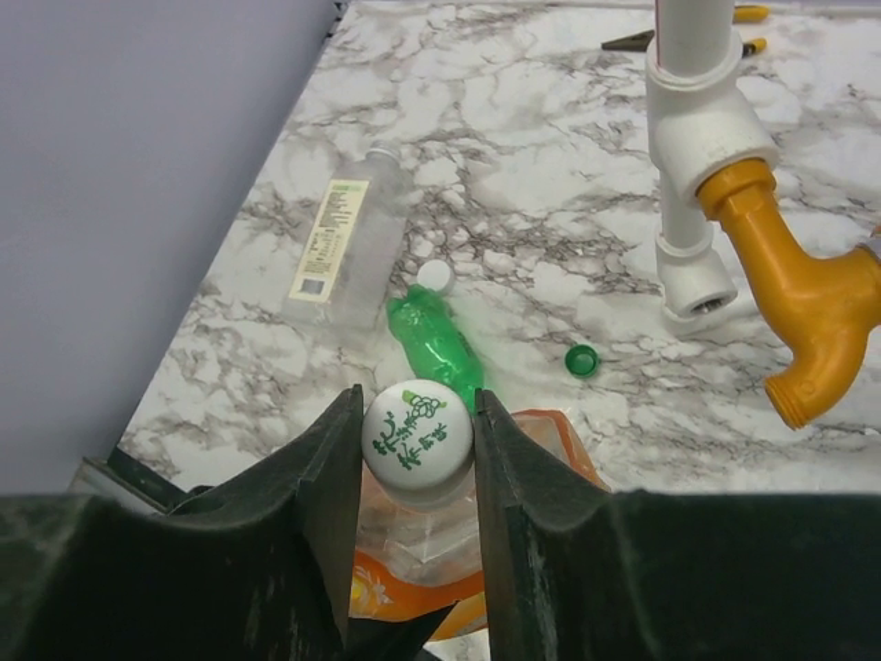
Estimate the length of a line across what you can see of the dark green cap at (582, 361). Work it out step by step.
Physical size ≈ 3.1 cm
Edge pixels: (565, 361), (599, 361)
Apparent size = 599 − 565 = 34 px
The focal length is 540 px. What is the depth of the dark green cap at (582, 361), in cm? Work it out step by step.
Distance from the camera = focal length × physical size / apparent size = 540 × 3.1 / 34 = 49.2 cm
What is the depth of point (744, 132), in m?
0.199
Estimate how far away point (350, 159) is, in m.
0.693
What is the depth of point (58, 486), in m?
0.660
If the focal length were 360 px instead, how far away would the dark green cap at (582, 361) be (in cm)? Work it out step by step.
Distance from the camera = focal length × physical size / apparent size = 360 × 3.1 / 34 = 32.8 cm
